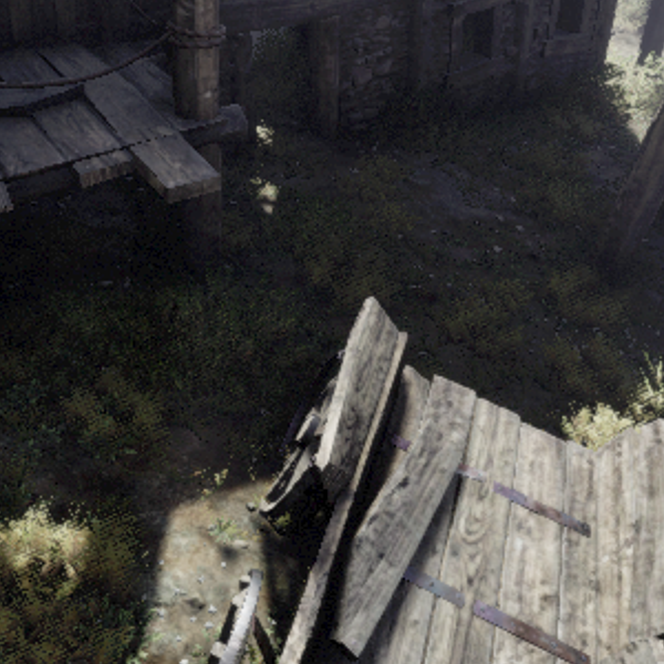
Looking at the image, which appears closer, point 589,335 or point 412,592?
point 412,592

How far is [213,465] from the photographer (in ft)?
17.4

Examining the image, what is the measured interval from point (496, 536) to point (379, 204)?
5535 millimetres

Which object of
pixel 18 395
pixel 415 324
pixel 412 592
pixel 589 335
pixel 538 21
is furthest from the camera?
pixel 538 21

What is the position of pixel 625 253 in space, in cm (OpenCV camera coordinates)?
(337, -100, 871)

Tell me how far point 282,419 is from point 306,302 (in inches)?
75.3

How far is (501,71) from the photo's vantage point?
1197 centimetres

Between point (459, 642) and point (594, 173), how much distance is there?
8982mm

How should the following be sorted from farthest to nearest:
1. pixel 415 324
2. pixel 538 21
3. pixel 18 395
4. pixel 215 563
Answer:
pixel 538 21 → pixel 415 324 → pixel 18 395 → pixel 215 563

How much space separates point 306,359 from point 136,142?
2507 mm

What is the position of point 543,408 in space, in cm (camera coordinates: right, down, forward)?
(185, 61, 687)

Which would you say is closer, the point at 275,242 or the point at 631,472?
the point at 631,472

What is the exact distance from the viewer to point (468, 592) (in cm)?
421

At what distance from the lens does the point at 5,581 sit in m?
4.15

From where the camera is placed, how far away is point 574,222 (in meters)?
9.95

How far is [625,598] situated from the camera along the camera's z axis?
4203mm

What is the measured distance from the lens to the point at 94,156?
5.64 meters

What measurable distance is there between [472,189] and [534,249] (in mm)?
1360

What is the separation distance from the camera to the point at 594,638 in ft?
13.9

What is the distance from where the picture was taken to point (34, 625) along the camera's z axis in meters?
4.04

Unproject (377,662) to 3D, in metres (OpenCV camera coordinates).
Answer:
(0.18, 1.56, 3.82)

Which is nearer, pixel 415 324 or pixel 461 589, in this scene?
pixel 461 589

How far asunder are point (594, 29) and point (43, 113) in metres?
11.1
